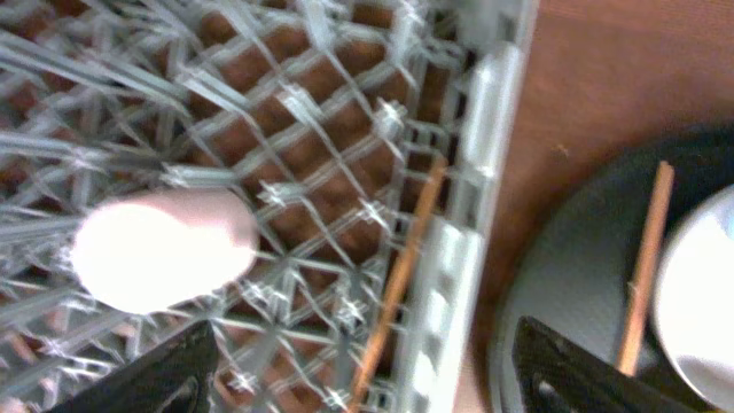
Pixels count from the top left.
How far must the fingertips go to be at the pink cup at x=162, y=246?
13.6 centimeters
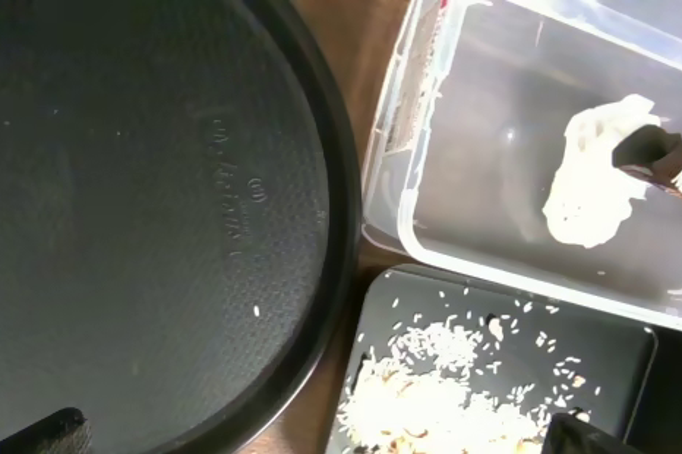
How far must the fingertips go to be at the shallow black tray at x=669, y=365?
38.1 centimeters
